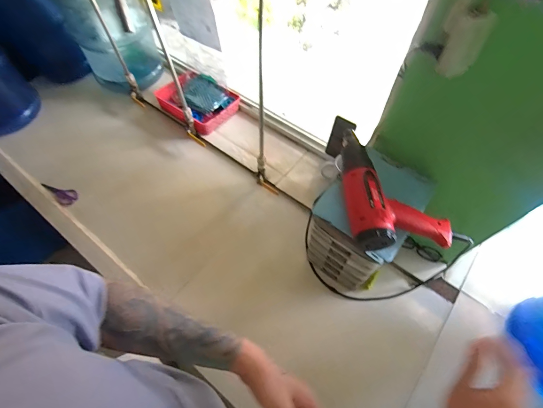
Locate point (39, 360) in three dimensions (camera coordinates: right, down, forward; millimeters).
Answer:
(-169, 114, 219)

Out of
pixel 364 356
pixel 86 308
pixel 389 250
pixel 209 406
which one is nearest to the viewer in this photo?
pixel 86 308

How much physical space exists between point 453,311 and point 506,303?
239 mm

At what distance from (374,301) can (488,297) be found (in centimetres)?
41.2

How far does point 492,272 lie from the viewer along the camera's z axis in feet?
3.057

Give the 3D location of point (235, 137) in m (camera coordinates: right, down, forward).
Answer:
(-0.127, -0.234, 1.053)

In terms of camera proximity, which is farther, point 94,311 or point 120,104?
point 120,104

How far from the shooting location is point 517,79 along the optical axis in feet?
1.483

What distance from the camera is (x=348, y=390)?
704mm

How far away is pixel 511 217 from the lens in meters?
0.603

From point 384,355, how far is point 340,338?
11.1 centimetres

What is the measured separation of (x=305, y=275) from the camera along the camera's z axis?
32.48 inches

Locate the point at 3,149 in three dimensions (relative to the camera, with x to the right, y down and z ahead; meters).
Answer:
(-0.863, -0.175, 0.970)

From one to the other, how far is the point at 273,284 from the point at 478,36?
669 mm

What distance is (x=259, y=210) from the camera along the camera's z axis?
3.046ft

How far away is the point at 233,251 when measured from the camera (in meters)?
0.879

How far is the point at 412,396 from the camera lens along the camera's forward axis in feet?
2.252

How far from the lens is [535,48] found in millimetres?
407

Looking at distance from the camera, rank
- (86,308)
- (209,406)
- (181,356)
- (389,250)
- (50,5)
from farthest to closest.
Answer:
1. (50,5)
2. (389,250)
3. (209,406)
4. (181,356)
5. (86,308)

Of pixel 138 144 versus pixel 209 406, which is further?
pixel 138 144

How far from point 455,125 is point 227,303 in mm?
672

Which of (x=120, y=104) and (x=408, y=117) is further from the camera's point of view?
(x=120, y=104)

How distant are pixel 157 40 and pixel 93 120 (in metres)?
0.462
